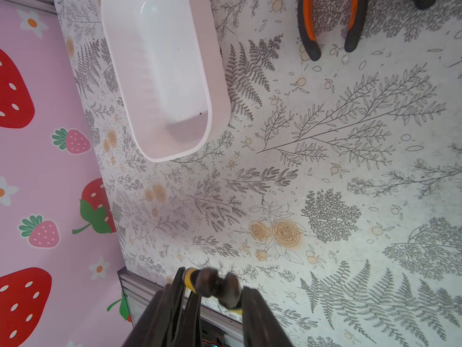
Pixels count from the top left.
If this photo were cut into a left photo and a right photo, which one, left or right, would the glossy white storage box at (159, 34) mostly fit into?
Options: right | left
left

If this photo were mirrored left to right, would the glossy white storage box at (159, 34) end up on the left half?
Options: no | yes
no

